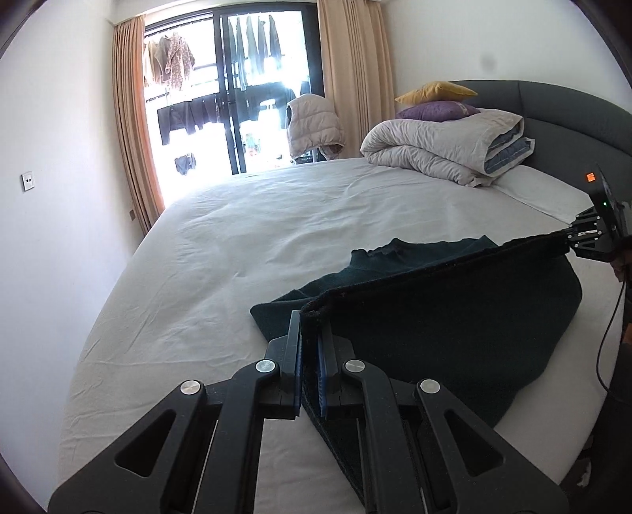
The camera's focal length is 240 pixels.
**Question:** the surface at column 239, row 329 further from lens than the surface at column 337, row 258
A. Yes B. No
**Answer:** B

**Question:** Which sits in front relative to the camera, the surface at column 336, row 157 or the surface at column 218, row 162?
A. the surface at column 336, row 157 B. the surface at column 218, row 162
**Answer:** A

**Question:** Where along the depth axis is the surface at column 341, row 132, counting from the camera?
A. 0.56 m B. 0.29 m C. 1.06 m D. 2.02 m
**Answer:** D

